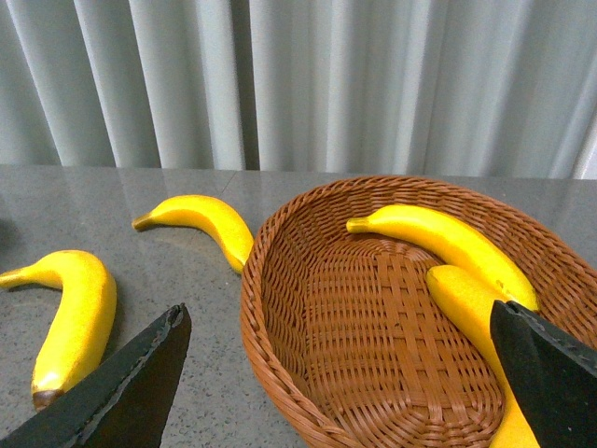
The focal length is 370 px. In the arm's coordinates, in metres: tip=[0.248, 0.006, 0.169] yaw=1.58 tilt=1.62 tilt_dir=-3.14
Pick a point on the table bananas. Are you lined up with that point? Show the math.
Table bananas: pixel (80, 308)
Where the gripper would land if it went straight down: below the picture
Error right in the picture ≈ -0.178 m
Error up in the picture ≈ 0.143 m
Picture right, in the arm's axes = (cos(yaw), sin(yaw)) = (cos(1.58), sin(1.58)) = (-0.009, 1.000)
Picture up, in the arm's axes = (-sin(yaw), cos(yaw)) = (-1.000, -0.009)
Move = error right × picture right + error up × picture up = -0.178 × (-0.009, 1.000) + 0.143 × (-1.000, -0.009) = (-0.141, -0.179) m
Goal = tip + move = (0.248, 0.006) + (-0.141, -0.179) = (0.107, -0.173) m
Length of the move = √((-0.141)² + (-0.179)²) = 0.228 m
Lined up (within 0.02 m)? 0.228 ≥ 0.02, so no
